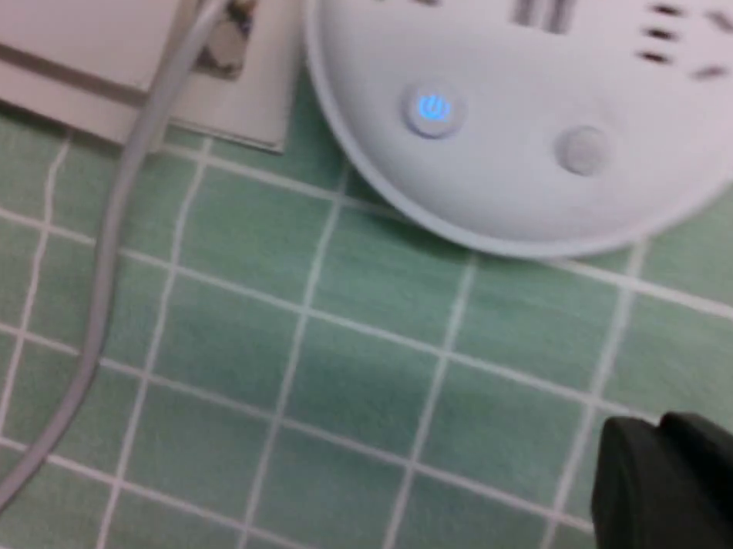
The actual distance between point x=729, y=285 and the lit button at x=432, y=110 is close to 108 mm.
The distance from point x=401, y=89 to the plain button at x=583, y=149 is 53 mm.
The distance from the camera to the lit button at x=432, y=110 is 194 mm.
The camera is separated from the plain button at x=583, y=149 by 189 mm.
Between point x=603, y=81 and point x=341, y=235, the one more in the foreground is point x=603, y=81.
